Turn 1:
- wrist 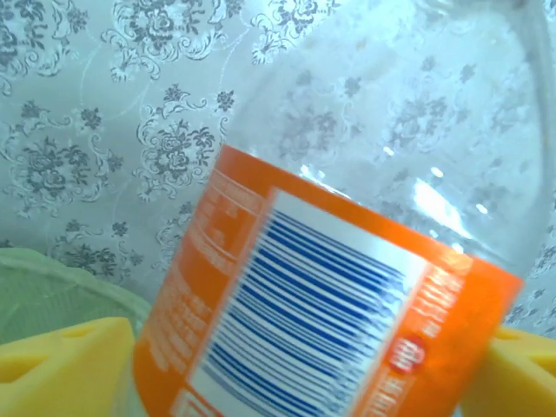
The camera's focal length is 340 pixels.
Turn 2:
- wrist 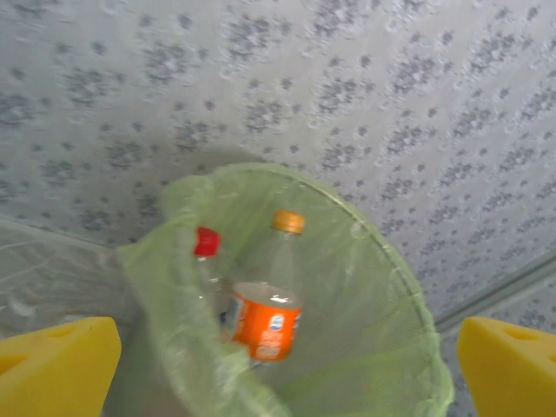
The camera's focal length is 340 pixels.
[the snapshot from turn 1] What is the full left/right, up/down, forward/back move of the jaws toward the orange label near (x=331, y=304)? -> Right 0.009 m, up 0.026 m, back 0.016 m.
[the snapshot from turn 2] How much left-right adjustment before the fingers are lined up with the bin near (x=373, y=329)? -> Right 0.094 m.
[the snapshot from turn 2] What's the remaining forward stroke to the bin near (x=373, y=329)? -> 0.207 m.
